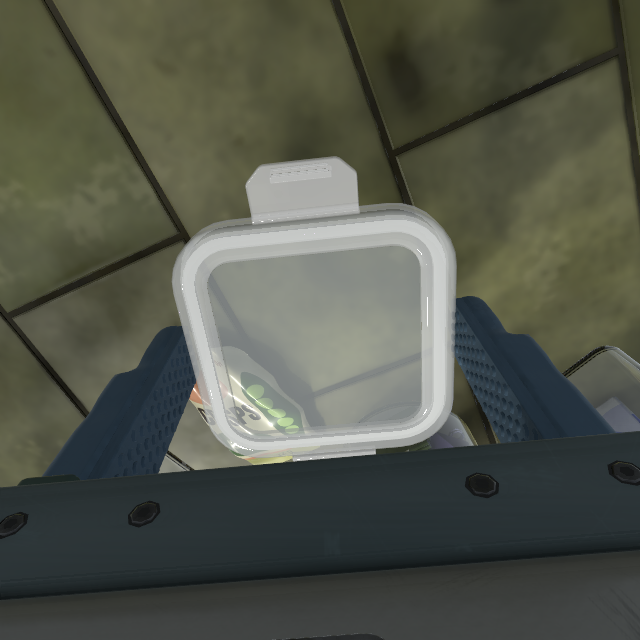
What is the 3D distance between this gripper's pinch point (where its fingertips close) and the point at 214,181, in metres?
0.094

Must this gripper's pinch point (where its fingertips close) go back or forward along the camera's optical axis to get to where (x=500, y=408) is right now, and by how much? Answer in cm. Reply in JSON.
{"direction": "back", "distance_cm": 4.6}

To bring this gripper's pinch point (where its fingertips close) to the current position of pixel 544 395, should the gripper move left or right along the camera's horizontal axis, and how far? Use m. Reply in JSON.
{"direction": "right", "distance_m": 0.050}

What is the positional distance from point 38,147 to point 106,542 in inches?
7.65

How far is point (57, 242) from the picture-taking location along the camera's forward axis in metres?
0.219

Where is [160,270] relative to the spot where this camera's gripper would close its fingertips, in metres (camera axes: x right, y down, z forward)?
(-0.078, -0.030, 0.062)

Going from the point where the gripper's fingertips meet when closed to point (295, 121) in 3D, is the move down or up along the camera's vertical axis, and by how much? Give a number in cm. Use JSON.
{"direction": "up", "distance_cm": 9.0}

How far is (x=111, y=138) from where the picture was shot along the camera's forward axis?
0.199 meters

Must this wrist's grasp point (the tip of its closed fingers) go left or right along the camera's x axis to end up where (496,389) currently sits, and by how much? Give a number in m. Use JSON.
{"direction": "right", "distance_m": 0.044}

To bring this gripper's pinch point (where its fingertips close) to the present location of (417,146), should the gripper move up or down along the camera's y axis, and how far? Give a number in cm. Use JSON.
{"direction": "up", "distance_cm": 8.1}

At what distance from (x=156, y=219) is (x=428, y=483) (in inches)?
7.33

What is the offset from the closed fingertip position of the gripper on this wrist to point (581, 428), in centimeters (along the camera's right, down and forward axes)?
(5.2, 1.6, -7.0)

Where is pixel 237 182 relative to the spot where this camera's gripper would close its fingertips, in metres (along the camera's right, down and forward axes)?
(-0.037, -0.067, 0.044)

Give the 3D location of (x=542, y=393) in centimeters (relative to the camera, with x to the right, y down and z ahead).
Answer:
(5.0, 1.7, 10.4)

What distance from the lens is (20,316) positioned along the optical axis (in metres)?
0.236

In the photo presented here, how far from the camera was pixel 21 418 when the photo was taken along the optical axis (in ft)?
0.864

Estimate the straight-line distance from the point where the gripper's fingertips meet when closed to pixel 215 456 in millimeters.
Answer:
150

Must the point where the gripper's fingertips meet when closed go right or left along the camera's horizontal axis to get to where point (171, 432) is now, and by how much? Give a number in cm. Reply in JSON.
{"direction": "left", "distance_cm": 4.4}

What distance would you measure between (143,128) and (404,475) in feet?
0.613

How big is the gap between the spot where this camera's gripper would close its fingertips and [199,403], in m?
0.107
